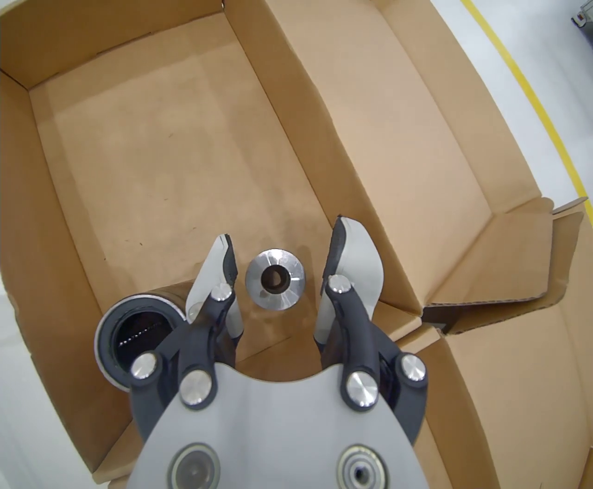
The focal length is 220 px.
- Find the distance between the spot at column 94, row 194 and the camera. [cm] Use a full sentence.
- The estimated depth of the spot at column 94, row 194 from the camera is 18.0 cm.
- Is the distance from the camera to the spot at column 387, row 354 smaller than the distance from the camera to the spot at column 469, row 304?
- Yes.
- Please tell me the depth of the spot at column 494, row 272 as seen from the camera. [cm] Use a full sentence.
- The z-distance from the camera to the spot at column 494, row 272 is 13.8 cm.
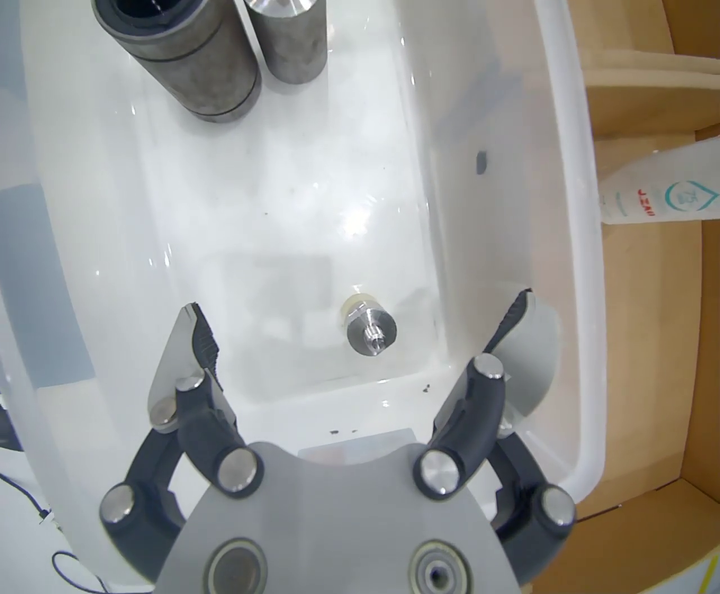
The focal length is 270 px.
- Find the distance between the spot at column 235, row 319 and the camera. [cm] Use a full sentence.
- The estimated depth of the spot at column 235, row 319 from the camera is 17.5 cm.
- Is the distance from the camera to the spot at column 95, row 110 smaller than the distance from the camera to the spot at column 464, row 99?
- No.
- Please tell me the depth of the spot at column 337, row 384 as seen from the camera. [cm] Use a full sentence.
- The z-distance from the camera to the spot at column 337, row 384 is 18.5 cm.
